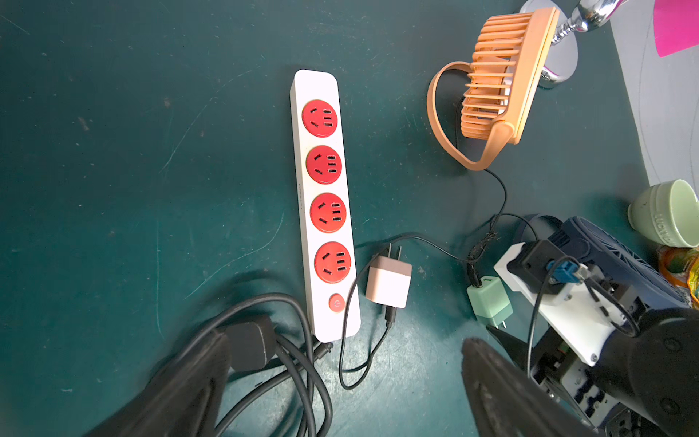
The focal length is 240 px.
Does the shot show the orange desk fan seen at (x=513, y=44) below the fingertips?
No.
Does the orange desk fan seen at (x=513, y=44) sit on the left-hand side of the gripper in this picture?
No.
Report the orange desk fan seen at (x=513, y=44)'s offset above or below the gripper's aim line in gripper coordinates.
117 mm up.
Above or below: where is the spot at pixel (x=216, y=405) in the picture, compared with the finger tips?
Below.
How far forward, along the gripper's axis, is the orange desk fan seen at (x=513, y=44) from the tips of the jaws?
About 216 mm.
